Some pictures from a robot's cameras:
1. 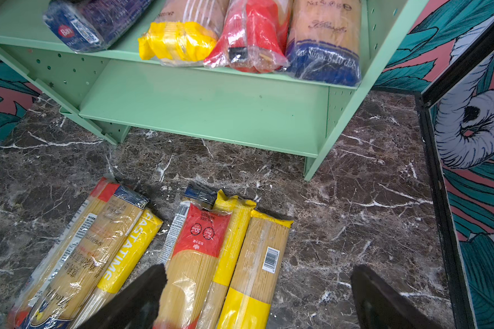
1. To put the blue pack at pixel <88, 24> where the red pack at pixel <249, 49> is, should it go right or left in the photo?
Right.
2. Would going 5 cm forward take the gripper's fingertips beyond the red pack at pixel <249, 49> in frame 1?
Nope.
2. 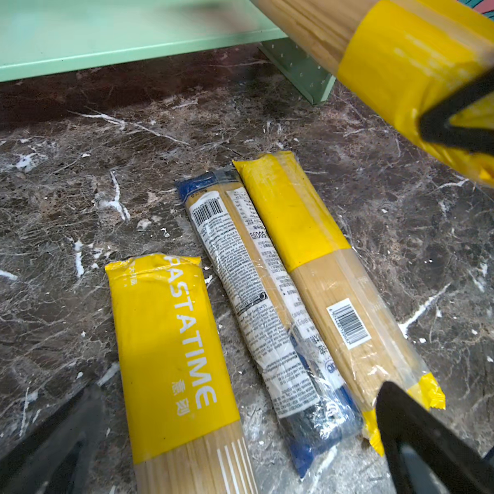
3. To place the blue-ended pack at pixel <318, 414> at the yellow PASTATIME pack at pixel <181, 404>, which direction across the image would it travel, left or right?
Left.
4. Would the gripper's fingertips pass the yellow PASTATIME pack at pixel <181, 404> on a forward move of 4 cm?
Nope.
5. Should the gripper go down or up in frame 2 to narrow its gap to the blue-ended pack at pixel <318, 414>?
Down.
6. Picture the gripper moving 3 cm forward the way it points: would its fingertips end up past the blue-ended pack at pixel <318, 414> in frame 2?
Nope.
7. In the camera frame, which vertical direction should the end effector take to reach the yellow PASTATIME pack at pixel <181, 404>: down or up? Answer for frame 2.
Down.
